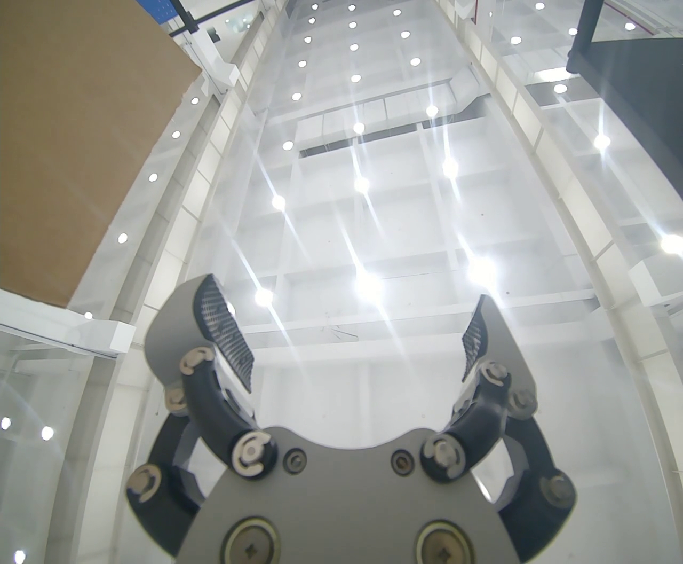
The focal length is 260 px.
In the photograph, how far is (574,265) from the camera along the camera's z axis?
18.280 ft

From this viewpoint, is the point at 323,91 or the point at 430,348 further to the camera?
the point at 323,91

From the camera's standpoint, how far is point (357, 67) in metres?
8.84

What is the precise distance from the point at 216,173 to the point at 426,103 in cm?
730.7

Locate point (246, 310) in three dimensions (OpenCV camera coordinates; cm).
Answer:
(-284.2, 77.9, 708.2)

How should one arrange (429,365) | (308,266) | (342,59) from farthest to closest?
1. (342,59)
2. (308,266)
3. (429,365)

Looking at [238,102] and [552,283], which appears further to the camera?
[238,102]

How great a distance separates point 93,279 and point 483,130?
38.900 feet

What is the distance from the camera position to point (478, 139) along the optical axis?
7.10 m

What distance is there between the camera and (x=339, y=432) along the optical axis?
5.57 m

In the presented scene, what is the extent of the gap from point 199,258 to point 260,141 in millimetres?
4749

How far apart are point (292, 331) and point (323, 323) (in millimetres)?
864

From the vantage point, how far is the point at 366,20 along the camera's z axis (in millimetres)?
9231

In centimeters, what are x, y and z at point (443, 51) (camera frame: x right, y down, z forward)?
(320.3, -783.9, 816.0)

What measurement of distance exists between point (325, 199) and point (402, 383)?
17.992 feet

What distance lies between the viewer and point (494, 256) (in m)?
6.20

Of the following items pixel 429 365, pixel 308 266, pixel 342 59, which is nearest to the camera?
pixel 429 365

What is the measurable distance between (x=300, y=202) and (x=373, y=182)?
2313 millimetres

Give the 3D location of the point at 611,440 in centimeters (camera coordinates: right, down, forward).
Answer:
(462.6, 279.3, 396.1)

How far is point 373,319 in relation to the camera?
6.43 metres

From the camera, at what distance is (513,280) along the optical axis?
5961mm

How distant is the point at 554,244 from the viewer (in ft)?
19.18
